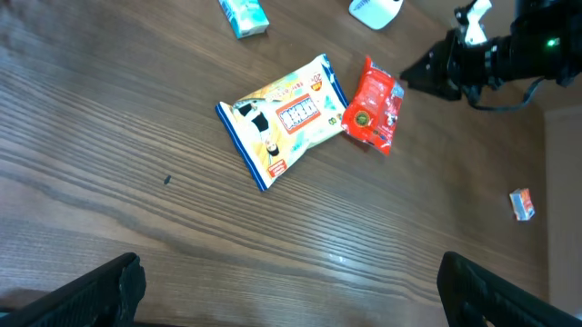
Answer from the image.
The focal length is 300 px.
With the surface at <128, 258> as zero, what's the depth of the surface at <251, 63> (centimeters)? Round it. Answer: 37 cm
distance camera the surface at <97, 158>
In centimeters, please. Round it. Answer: 35 cm
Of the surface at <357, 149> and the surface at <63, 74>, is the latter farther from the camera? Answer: no
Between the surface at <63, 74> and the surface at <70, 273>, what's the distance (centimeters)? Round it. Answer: 23 cm
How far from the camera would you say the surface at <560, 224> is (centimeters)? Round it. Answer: 81 cm
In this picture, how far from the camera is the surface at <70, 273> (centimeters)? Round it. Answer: 32 cm
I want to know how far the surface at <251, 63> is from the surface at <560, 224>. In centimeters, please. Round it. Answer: 94 cm
